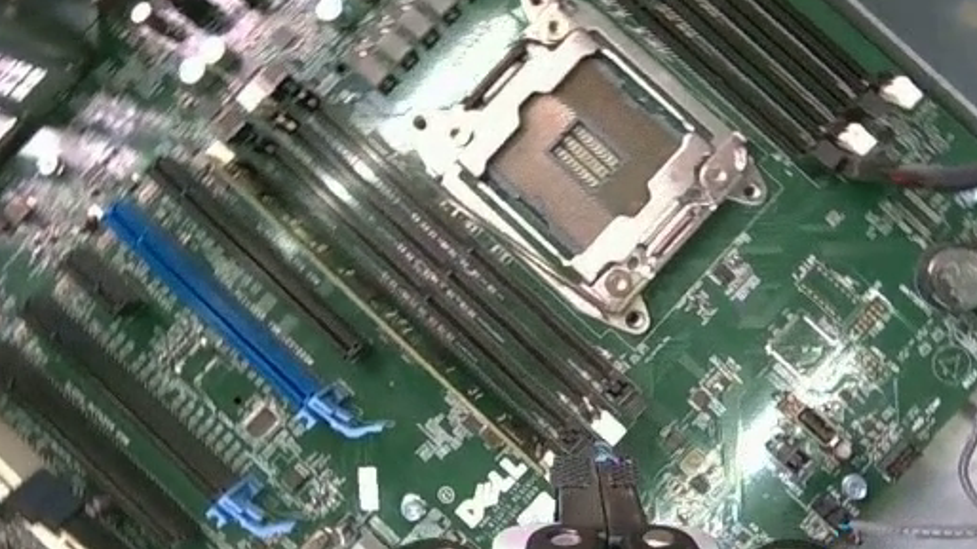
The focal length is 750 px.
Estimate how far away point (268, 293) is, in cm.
24.3
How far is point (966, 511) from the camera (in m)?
0.248
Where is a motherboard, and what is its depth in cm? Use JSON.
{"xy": [436, 187], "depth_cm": 24.3}
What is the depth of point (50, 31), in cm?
23.4
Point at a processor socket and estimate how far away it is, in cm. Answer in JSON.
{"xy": [578, 151], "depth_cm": 24.2}
